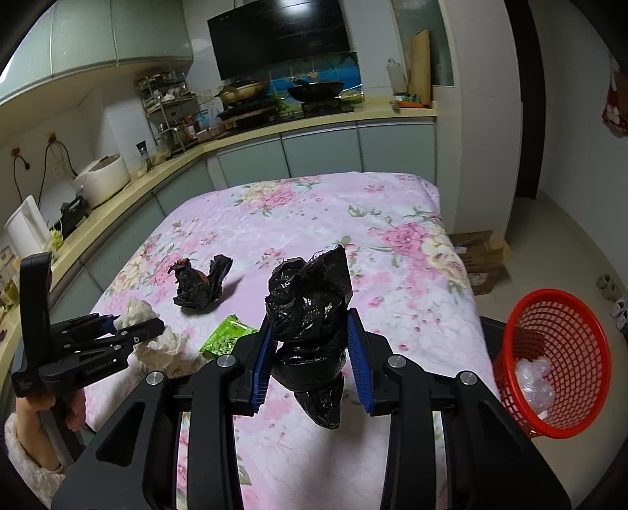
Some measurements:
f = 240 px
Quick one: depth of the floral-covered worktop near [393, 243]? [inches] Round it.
About 13 in.

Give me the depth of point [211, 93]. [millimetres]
About 1320 mm.

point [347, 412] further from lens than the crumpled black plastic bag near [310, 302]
Yes.

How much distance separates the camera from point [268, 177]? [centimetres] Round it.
About 119 cm.

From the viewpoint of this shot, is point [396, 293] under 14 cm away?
No.

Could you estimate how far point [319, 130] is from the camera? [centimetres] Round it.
About 102 cm.

